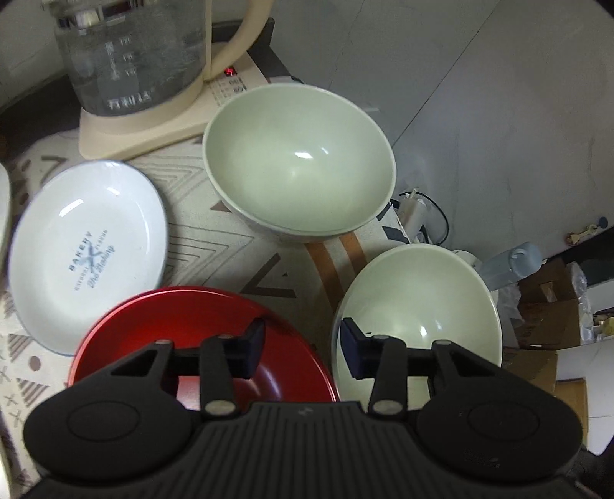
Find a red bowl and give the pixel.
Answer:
(184, 330)

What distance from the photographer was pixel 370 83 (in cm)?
57.3

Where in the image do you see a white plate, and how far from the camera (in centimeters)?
[88,253], 20.1 centimeters

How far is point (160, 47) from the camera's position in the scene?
159 millimetres

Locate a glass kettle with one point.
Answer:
(134, 58)

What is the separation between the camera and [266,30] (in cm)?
32.4

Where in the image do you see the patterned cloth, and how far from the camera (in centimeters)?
[238,261], 23.3 centimeters

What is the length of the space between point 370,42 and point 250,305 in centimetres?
55.2

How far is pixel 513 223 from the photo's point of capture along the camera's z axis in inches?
24.55

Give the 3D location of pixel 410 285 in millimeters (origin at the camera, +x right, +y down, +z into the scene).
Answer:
(86, 24, 222)

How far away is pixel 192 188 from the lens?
0.801 feet

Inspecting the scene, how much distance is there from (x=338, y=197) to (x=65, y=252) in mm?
266

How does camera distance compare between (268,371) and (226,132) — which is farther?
(226,132)

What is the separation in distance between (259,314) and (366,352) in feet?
0.268

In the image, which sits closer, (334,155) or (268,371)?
(268,371)

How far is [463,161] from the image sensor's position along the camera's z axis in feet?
2.317

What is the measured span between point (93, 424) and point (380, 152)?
24.7 cm

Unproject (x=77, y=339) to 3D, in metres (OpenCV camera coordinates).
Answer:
(-0.193, 0.070, 0.177)

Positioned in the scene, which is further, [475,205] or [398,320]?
[475,205]

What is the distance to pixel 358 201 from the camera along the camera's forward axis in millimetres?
237

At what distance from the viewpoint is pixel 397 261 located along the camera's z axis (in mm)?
197
